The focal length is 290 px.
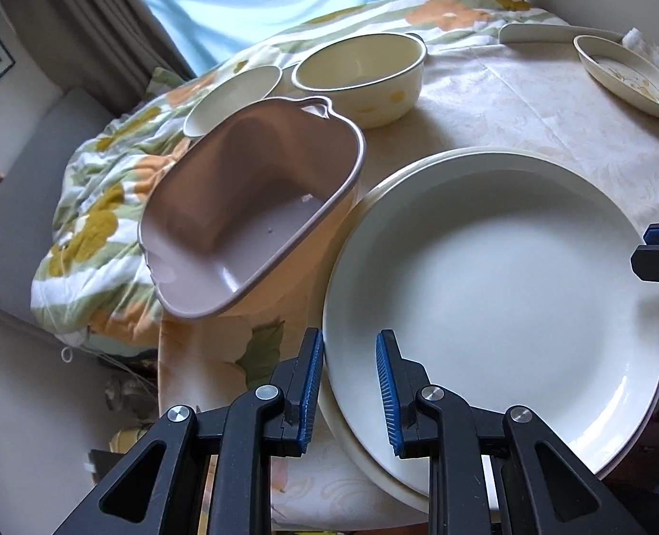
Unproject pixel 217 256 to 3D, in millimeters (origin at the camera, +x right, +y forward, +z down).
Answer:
(-86, 214, -8)

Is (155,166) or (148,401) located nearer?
(155,166)

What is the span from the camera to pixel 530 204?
0.129 meters

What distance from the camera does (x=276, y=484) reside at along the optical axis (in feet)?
0.436

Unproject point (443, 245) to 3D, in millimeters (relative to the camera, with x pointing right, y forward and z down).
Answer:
(58, 141, -11)

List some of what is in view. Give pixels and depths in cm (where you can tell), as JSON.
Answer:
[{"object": "tilted pink basin", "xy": [250, 205], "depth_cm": 22.6}, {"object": "smaller bowl", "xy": [231, 98], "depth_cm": 26.1}, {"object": "bench", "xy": [518, 96], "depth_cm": 19.5}, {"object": "cream bowl", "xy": [360, 79]}, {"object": "white plate", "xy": [494, 282], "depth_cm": 12.8}]

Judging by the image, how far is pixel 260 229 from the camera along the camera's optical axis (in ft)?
0.696

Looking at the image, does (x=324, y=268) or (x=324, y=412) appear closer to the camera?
(x=324, y=412)

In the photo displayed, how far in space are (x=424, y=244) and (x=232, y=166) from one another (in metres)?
0.159

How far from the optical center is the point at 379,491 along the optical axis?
0.384 feet

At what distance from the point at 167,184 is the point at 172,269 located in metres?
0.069

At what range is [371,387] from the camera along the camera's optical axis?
11.6 cm

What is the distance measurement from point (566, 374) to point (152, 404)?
3.415ft

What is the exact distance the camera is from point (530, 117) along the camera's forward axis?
0.181 metres

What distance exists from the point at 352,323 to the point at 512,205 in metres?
0.105

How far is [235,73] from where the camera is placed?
2.481ft

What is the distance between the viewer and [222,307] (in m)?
0.121

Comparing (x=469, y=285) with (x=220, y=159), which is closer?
(x=469, y=285)
